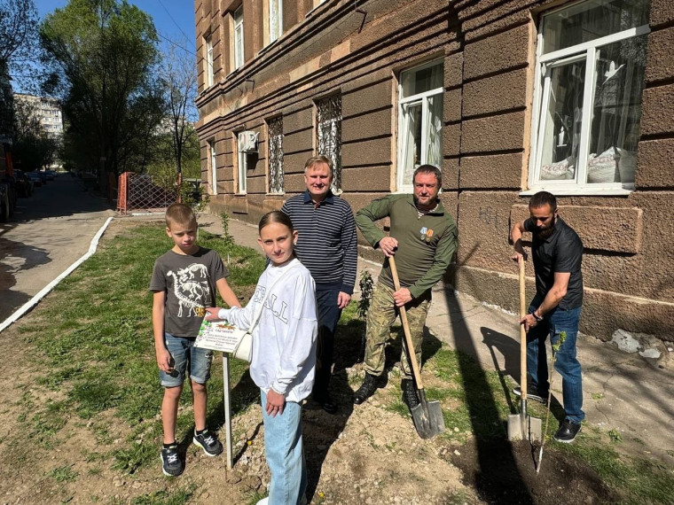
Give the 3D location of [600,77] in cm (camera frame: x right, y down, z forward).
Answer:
(299, -198, 472)

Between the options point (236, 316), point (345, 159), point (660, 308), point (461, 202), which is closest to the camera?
point (236, 316)

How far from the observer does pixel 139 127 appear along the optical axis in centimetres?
3459

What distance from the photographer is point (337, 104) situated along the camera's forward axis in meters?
9.12

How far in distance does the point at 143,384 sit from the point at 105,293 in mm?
3288

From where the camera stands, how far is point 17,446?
2846 millimetres

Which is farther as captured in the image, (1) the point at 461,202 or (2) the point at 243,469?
(1) the point at 461,202

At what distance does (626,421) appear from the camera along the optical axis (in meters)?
3.16

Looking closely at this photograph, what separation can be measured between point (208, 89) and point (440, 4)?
41.8 ft

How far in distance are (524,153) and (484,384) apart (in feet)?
9.99

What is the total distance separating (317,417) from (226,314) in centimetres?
136

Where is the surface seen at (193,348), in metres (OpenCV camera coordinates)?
(-0.89, 0.60, 2.58)

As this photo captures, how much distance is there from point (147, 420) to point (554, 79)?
569cm

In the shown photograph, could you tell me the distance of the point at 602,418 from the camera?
318 cm

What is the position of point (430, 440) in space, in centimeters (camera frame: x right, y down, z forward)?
(65, 131, 289)

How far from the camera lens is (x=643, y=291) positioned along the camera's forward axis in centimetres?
421

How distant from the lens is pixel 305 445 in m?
2.85

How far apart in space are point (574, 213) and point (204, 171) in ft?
53.3

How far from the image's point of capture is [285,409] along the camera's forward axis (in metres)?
1.93

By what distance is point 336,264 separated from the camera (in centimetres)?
316

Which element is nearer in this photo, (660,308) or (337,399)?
(337,399)

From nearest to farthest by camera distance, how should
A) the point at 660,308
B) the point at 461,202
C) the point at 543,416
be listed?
the point at 543,416, the point at 660,308, the point at 461,202

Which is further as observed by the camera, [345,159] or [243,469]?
[345,159]
